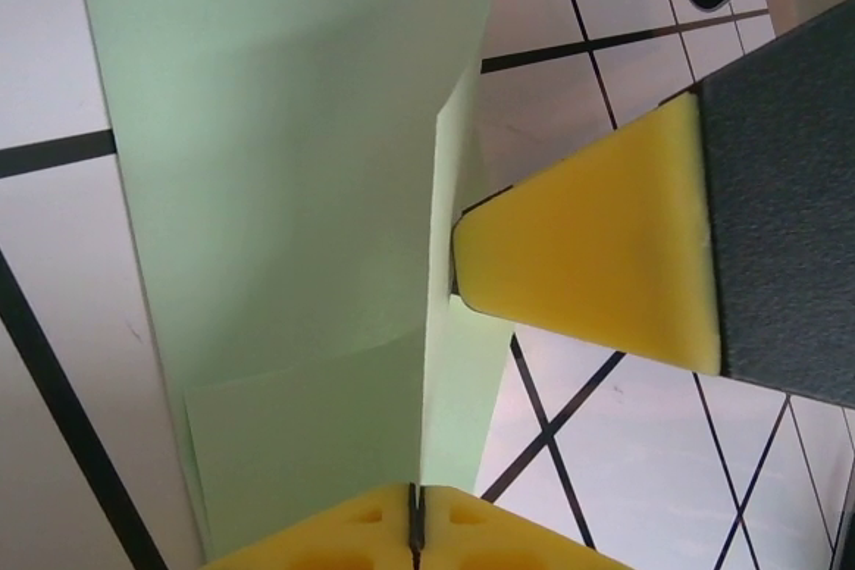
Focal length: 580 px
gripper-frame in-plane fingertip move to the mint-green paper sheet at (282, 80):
2.8cm to the left; 6.0cm up
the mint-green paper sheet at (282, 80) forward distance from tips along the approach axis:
6.0cm
